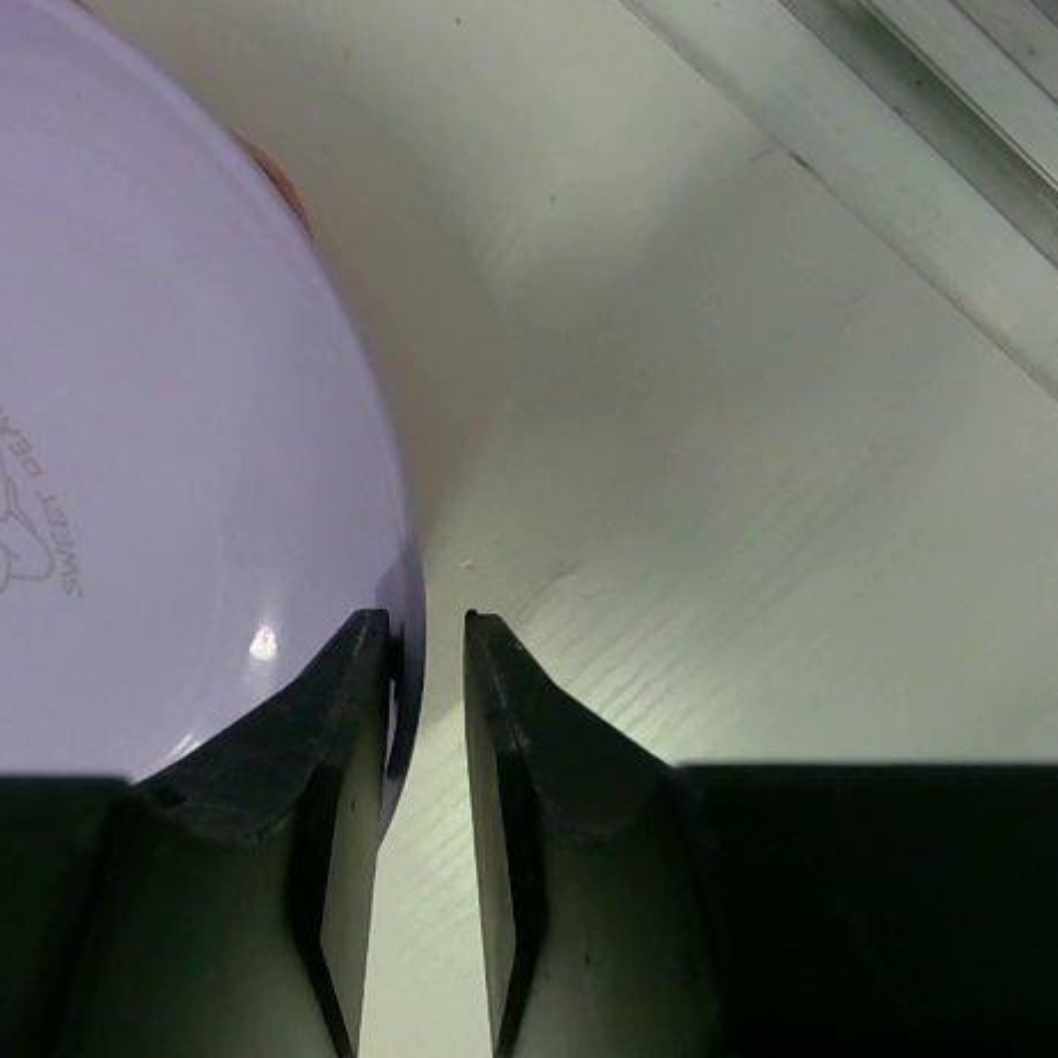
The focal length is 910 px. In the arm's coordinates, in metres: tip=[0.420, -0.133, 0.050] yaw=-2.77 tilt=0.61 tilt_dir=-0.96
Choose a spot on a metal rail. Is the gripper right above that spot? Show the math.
Metal rail: pixel (937, 97)
Spot straight below the gripper: (425, 631)
Offset right in the picture ≈ 0.084 m
Offset up in the picture ≈ 0.086 m
Picture right, in the arm's axes = (cos(yaw), sin(yaw)) = (cos(-2.77), sin(-2.77)) = (-0.932, -0.363)
Picture up, in the arm's axes = (-sin(yaw), cos(yaw)) = (0.363, -0.932)
Move = offset right × picture right + offset up × picture up = 0.084 × (-0.932, -0.363) + 0.086 × (0.363, -0.932) = (-0.047, -0.111) m
Goal = tip + move = (0.420, -0.133) + (-0.047, -0.111) = (0.373, -0.244) m
Distance to move = √((-0.047)² + (-0.111)²) = 0.121 m
Lined up (within 0.02 m)? 0.121 ≥ 0.02, so no
